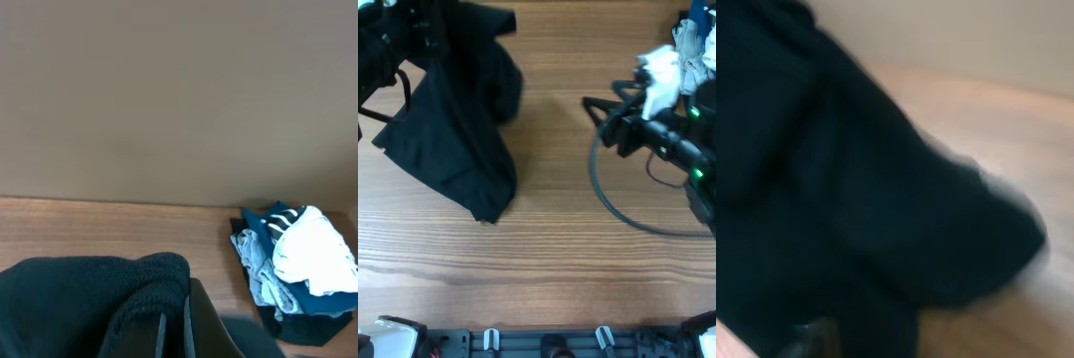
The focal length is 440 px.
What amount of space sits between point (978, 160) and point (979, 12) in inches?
8.05

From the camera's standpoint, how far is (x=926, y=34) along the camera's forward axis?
717mm

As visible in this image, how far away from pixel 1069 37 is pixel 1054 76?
3.08 inches

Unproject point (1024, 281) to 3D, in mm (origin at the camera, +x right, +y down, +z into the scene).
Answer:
(132, 105, 434)

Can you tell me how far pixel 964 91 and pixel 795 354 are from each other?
66.8cm

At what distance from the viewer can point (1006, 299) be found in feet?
1.408

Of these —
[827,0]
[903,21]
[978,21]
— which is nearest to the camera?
[978,21]

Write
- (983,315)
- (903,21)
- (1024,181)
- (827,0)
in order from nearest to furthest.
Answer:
(983,315), (1024,181), (903,21), (827,0)

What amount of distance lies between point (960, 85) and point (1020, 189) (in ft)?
0.880

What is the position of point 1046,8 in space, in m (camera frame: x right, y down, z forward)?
(0.181, -0.205, 0.503)

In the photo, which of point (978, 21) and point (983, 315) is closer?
point (983, 315)

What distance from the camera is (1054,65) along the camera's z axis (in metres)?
0.565

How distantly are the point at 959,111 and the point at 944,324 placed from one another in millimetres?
347

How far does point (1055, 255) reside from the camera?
0.438 metres

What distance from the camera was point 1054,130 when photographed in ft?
1.846

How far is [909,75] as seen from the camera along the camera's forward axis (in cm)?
81.6

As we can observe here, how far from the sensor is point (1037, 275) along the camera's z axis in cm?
43.1

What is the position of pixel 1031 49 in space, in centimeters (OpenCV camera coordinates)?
(18.4, -17.6, 57.3)

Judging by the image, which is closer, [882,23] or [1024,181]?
[1024,181]

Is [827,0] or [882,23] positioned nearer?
[882,23]

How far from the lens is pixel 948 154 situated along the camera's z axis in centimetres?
61.9

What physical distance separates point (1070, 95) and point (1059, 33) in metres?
0.103

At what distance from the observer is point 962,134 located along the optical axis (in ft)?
2.087
